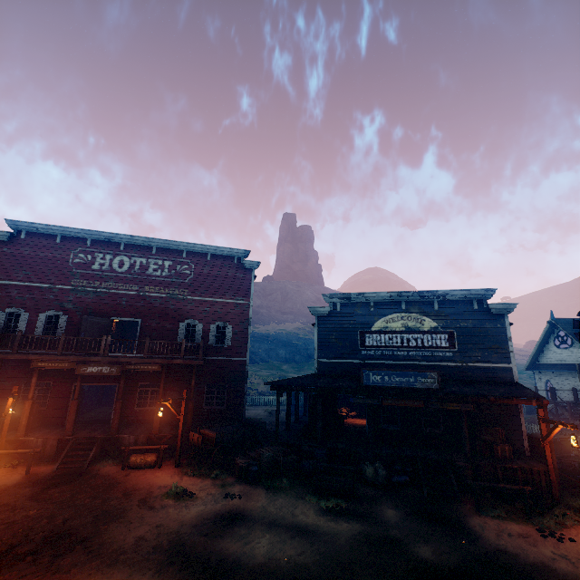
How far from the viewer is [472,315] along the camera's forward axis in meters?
15.4

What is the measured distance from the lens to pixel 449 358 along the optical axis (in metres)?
15.2

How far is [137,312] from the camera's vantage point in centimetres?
1900

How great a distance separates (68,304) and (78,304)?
53 centimetres

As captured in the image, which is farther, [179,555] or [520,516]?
[520,516]

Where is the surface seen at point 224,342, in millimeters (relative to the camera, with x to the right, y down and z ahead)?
(-4570, 3625, 20172)

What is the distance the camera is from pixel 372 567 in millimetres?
7145

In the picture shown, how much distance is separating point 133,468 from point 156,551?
260 inches

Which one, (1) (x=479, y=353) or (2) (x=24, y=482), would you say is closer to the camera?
(2) (x=24, y=482)

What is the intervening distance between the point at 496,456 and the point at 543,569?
6.19 m

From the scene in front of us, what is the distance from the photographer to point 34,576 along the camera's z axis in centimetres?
651

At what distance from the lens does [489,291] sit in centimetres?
1522

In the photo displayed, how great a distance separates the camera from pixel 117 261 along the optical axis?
19.4 metres

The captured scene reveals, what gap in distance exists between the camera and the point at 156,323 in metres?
19.1

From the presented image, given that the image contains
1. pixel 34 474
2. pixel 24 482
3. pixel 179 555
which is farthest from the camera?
pixel 34 474

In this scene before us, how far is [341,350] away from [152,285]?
13148 mm

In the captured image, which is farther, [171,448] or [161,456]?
[171,448]

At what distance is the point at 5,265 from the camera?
695 inches

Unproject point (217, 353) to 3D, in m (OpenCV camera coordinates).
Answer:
(-4.90, 4.34, 19.72)

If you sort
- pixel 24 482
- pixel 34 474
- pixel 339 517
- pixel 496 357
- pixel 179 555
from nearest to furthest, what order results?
pixel 179 555 → pixel 339 517 → pixel 24 482 → pixel 34 474 → pixel 496 357

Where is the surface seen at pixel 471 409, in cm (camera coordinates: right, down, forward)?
(800, 525, 1277)

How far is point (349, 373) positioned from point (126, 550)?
38.6 feet

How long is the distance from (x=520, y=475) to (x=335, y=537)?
883cm
